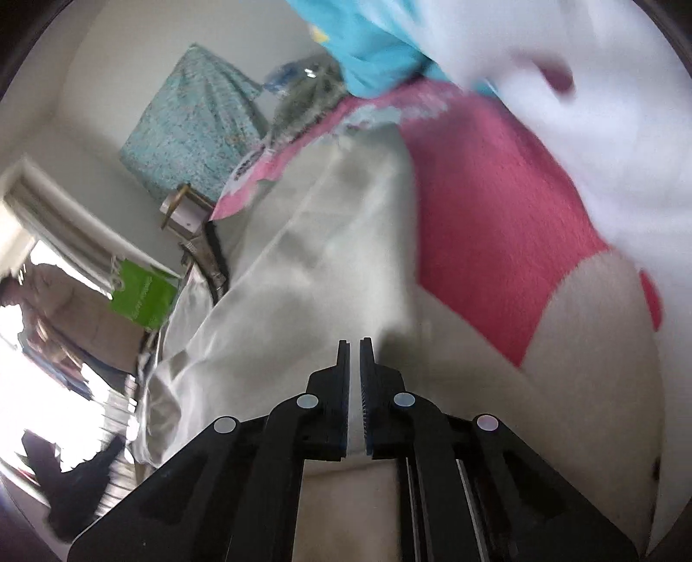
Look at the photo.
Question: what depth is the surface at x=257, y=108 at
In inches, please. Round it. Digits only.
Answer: 59

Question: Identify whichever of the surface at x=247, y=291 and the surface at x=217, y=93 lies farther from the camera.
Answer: surface at x=217, y=93

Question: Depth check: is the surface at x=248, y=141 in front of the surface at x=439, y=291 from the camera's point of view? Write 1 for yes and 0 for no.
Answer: 0

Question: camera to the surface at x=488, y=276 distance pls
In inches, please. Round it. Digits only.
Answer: 5

